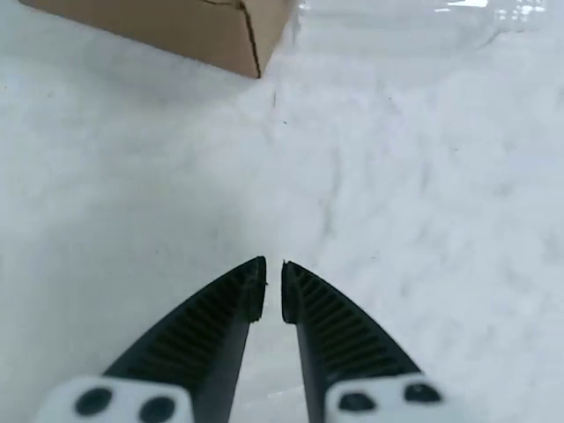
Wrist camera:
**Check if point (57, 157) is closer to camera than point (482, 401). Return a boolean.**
False

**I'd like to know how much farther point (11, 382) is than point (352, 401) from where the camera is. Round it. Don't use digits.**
Four inches

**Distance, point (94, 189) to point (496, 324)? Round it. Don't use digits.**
Eight inches

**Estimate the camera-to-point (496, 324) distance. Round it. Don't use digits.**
Seven inches

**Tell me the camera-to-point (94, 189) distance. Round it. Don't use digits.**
Eight inches

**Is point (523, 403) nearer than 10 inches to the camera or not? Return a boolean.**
True

